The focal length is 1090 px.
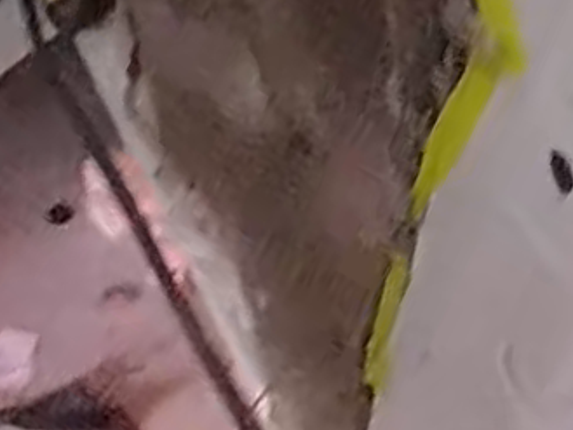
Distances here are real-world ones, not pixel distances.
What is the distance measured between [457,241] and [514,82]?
0.336 ft

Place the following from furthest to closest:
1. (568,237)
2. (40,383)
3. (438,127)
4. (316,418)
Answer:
(40,383) → (316,418) → (438,127) → (568,237)

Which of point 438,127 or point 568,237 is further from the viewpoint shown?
point 438,127

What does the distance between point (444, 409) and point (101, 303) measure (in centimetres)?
131.7

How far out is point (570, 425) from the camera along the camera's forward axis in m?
0.556

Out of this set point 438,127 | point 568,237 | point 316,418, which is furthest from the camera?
point 316,418

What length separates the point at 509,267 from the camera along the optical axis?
0.497 metres

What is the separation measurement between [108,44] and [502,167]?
0.741m

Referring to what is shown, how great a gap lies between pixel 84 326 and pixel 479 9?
149.2 cm

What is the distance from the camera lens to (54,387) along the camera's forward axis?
67.35 inches

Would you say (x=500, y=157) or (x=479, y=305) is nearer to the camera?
(x=500, y=157)

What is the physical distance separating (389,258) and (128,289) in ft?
4.194

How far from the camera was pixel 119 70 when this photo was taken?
1135 mm

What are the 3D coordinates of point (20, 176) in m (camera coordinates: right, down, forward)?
(-0.447, -0.063, 1.799)

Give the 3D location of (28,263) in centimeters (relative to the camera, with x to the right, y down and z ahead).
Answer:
(-44.0, 8.4, 183.8)

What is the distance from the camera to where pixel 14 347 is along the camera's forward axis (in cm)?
181.9

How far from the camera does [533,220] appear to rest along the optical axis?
0.467m

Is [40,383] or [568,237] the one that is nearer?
[568,237]

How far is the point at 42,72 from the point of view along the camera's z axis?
1.753 metres

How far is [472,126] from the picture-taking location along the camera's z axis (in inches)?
19.48

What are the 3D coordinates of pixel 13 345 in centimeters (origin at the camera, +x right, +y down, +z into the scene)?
(-46.0, 22.1, 181.9)

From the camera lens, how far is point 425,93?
1.738ft

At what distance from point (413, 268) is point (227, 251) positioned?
0.355 m
